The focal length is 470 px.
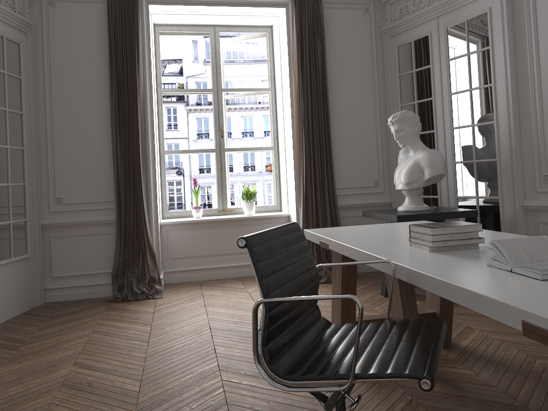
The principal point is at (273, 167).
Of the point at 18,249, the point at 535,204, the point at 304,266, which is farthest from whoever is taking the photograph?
the point at 18,249

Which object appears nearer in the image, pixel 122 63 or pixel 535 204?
pixel 535 204

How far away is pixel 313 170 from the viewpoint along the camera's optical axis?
5.18 metres

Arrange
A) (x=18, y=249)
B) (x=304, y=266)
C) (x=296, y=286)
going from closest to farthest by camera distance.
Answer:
(x=296, y=286)
(x=304, y=266)
(x=18, y=249)

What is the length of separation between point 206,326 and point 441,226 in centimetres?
220

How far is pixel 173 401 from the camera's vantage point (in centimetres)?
240

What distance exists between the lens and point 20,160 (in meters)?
4.38

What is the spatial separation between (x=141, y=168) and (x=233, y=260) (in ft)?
4.94

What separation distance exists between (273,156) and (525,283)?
470cm

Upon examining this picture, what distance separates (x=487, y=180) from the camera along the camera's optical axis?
168 inches

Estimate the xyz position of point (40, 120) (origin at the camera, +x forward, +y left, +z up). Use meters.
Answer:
(4.74, 2.34, 0.46)

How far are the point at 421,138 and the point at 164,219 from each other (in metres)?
3.04

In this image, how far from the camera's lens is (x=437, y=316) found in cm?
295

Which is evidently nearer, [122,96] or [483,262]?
[483,262]

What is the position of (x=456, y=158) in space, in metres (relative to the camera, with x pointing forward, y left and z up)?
(4.56, -1.76, 0.09)

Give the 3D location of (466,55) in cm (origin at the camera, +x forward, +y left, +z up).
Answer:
(442, -180, 104)

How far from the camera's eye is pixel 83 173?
480 cm

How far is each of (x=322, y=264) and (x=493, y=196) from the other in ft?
9.43

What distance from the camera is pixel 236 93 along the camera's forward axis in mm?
8712

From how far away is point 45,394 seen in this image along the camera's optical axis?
8.39ft

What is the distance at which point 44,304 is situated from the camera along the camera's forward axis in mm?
4570

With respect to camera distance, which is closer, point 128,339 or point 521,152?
point 128,339

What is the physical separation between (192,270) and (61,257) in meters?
1.37
